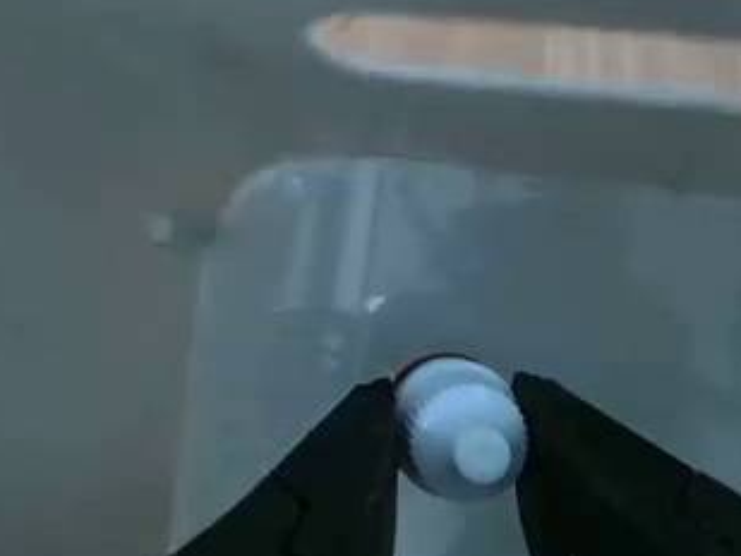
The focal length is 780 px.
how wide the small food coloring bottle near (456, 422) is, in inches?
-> 0.6in
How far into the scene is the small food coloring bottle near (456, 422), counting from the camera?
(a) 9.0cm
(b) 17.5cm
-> (a) 9.0cm
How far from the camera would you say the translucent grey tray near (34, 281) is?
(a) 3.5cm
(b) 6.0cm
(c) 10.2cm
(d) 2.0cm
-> (c) 10.2cm
